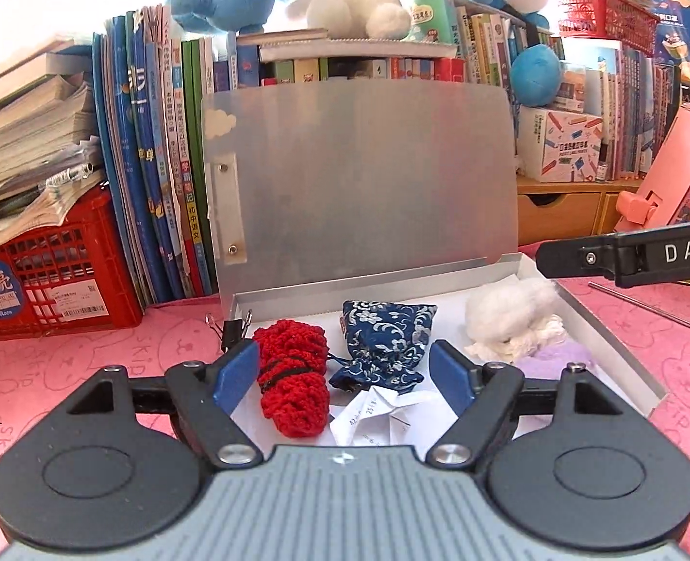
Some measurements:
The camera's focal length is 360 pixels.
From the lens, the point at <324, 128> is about 31.1 centimetres away.
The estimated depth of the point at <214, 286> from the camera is 35.3 centimetres.
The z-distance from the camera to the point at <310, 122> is 30.6 centimetres.
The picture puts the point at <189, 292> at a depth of 34.7 centimetres.
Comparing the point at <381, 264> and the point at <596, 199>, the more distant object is the point at <596, 199>.
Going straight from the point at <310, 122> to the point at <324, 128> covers 1.4 centimetres.
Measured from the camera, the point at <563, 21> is 40.7 centimetres away.
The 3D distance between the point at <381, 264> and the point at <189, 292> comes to 19.6 centimetres.
